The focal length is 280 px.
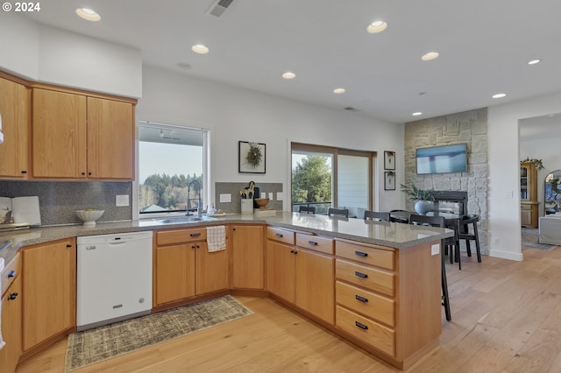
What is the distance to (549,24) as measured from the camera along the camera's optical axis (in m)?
2.47

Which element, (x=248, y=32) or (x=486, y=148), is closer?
(x=248, y=32)

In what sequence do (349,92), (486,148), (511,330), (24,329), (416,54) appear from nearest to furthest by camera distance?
(24,329) → (511,330) → (416,54) → (349,92) → (486,148)

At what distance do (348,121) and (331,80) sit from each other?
5.74 ft

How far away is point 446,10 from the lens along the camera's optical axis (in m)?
2.29

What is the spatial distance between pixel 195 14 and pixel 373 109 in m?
3.77

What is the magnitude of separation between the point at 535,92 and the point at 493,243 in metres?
2.57

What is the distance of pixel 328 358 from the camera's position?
2148mm

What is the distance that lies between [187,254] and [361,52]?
2.83 meters

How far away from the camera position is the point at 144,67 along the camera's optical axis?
3.34 m

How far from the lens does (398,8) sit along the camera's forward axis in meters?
2.27

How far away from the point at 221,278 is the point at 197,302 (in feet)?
1.13

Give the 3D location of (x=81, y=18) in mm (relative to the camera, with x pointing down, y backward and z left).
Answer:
(-1437, -2436, 1700)

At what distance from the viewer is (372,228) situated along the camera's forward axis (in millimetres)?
2568

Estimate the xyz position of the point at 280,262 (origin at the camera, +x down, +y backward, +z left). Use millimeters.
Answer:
(812, -3045, -5)

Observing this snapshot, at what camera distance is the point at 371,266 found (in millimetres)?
2113

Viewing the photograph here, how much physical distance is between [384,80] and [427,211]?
2517mm

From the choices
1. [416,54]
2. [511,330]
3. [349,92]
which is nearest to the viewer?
[511,330]

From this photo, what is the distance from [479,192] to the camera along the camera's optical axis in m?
5.23

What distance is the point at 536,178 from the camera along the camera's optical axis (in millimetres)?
8578

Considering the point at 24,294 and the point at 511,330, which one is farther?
the point at 511,330

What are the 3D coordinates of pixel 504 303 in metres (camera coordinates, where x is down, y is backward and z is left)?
(1.27, -3.10, -2.44)

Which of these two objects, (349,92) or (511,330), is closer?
(511,330)
